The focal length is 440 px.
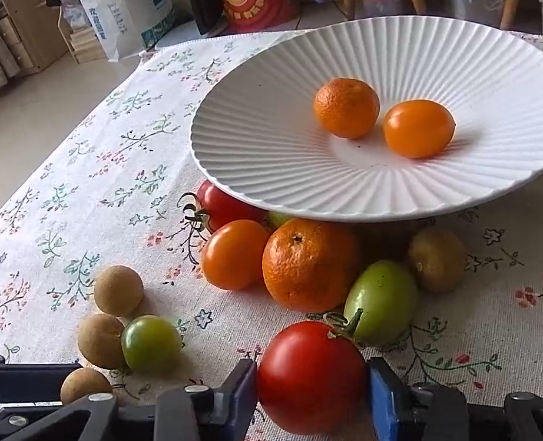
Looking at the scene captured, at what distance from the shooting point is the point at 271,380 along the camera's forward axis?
0.121m

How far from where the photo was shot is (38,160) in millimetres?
1178

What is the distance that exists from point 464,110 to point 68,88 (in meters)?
1.649

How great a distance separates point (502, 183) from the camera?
14.8cm

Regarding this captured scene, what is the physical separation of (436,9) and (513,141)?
111.1 cm

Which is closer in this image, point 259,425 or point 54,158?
point 259,425

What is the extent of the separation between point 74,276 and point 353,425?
190 mm

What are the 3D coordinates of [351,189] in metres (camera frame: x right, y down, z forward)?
(0.035, -0.014, 0.194)

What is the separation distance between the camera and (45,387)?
0.168m

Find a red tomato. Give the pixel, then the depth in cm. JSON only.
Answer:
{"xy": [310, 376], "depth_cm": 11.6}

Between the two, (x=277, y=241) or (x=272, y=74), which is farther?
(x=272, y=74)

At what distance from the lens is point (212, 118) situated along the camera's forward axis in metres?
0.248

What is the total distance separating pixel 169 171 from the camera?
295mm

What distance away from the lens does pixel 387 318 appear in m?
0.154

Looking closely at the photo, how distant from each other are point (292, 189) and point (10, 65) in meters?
2.252

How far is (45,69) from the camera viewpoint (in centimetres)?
187.5

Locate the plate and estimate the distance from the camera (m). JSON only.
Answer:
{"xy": [254, 126], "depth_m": 0.252}

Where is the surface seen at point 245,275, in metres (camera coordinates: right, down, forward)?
(-0.012, 0.025, 0.195)

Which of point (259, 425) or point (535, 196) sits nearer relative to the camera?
point (259, 425)
